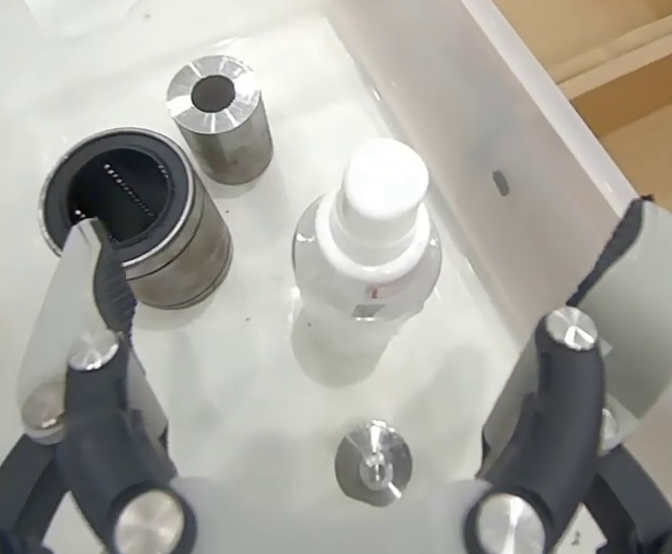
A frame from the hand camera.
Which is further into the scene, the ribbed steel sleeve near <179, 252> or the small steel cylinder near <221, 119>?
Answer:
Looks like the small steel cylinder.
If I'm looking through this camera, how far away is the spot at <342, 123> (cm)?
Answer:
23.8 centimeters.
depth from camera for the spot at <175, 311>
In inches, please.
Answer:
Estimated at 8.5 inches.
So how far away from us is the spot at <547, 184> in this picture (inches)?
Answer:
About 5.8 inches from the camera.
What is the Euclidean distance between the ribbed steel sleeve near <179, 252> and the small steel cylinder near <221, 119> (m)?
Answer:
Straight line: 0.060 meters.
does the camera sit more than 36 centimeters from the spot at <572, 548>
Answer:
nope
